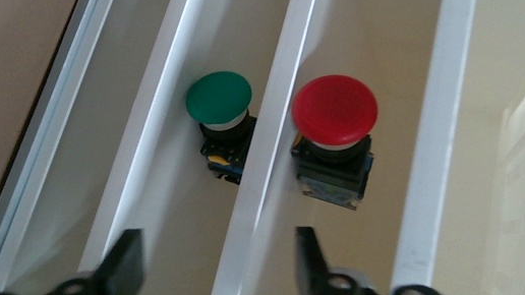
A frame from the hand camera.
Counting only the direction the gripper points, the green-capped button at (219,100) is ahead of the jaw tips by 7.4 cm.
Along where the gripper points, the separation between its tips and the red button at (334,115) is 1.9 cm.
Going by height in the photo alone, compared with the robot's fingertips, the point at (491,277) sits lower.
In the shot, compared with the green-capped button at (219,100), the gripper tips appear lower.
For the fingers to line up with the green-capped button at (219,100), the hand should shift 0.5 cm left.
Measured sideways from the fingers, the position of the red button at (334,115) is 5.0 cm right.
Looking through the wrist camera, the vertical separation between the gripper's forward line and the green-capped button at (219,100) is 5.4 cm up.
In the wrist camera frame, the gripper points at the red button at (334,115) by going up.
